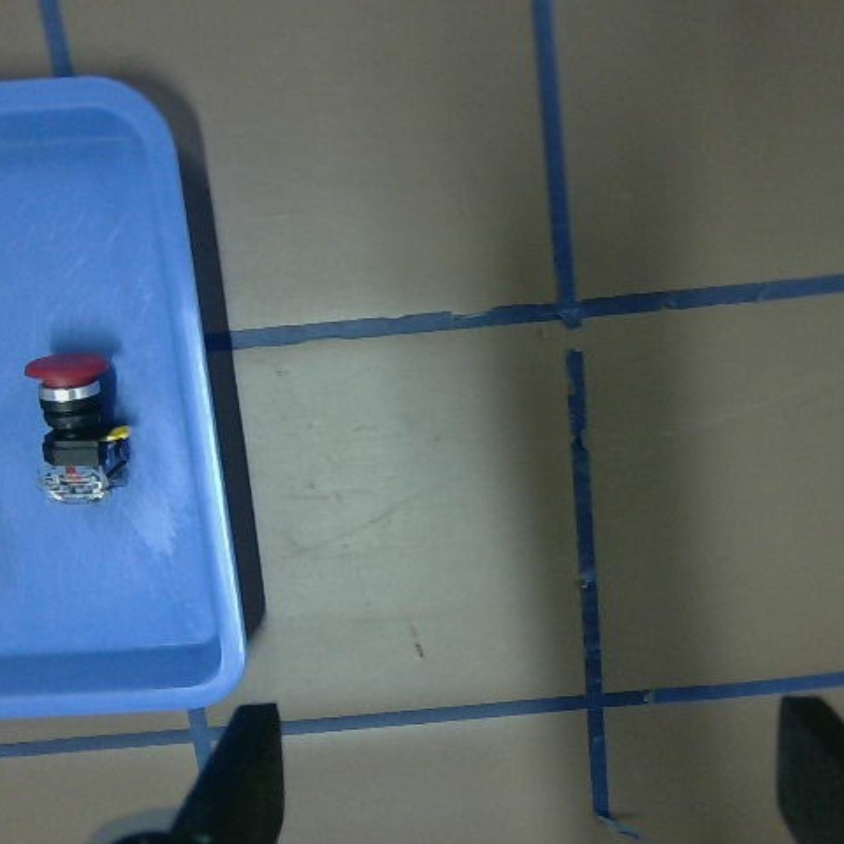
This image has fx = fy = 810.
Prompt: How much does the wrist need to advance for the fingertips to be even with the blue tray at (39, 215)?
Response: 0.244 meters.

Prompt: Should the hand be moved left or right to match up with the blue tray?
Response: Left.

